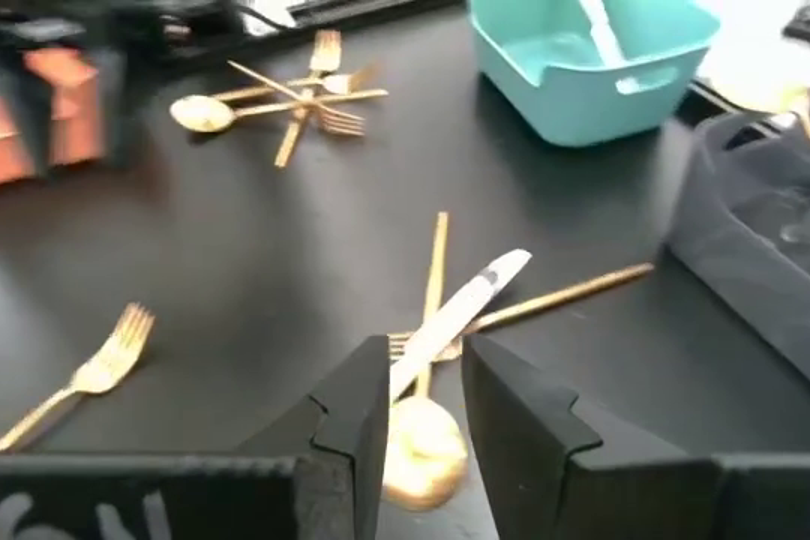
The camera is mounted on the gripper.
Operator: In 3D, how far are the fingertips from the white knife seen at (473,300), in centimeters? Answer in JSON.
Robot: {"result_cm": 19.4}
